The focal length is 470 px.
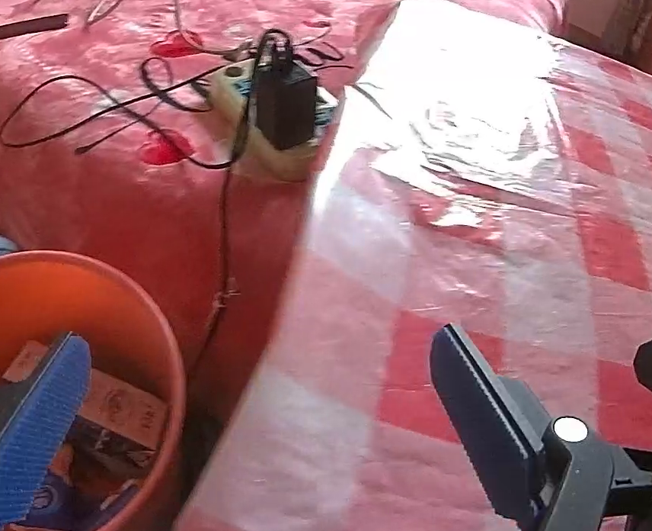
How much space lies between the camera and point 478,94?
1.188 ft

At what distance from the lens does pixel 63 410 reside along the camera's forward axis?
0.091 m

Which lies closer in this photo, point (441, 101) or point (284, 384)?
point (284, 384)

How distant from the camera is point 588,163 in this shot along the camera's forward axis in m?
0.322

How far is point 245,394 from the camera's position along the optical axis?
6.39 inches

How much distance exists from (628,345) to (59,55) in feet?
2.277

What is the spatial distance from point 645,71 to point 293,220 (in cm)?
215.7

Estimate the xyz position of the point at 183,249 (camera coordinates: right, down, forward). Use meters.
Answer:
(-0.112, -0.011, 0.356)

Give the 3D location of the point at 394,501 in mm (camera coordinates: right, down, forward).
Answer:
(28, 88, 159)

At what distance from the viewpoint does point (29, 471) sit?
2.80 inches

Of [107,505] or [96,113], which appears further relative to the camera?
[96,113]

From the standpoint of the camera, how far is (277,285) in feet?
1.110

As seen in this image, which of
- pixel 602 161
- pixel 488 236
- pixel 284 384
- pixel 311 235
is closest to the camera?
pixel 284 384

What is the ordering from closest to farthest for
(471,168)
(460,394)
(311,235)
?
(460,394) → (311,235) → (471,168)

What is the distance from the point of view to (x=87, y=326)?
32.2 centimetres

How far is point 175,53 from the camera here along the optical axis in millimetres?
554

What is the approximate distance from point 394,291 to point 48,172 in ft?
1.226

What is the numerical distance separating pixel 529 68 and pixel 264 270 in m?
0.334

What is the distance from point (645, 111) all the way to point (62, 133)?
631mm

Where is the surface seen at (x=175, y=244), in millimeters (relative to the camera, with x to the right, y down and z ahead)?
(-119, -16, 358)

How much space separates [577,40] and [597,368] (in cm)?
264.3

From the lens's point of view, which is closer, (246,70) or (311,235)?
(311,235)

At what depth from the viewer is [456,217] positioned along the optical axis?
261 mm
